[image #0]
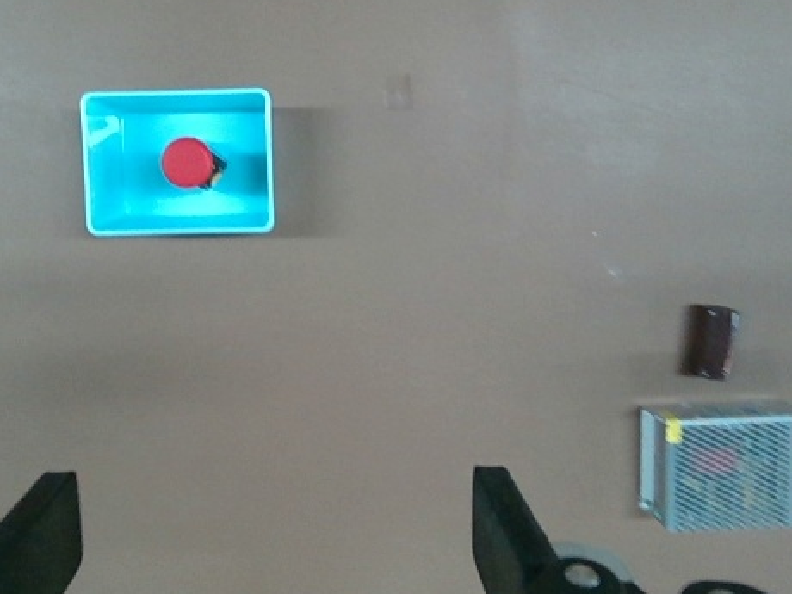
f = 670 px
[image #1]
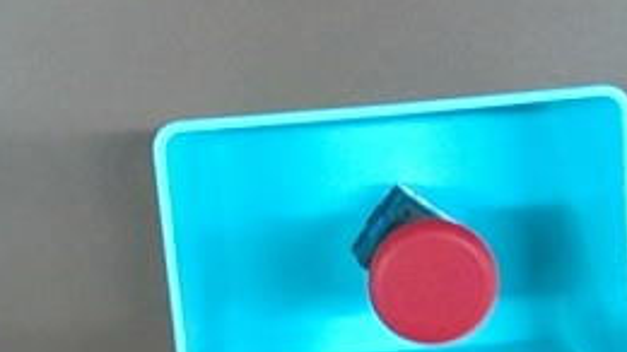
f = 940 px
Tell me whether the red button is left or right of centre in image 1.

right

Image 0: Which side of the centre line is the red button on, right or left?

left

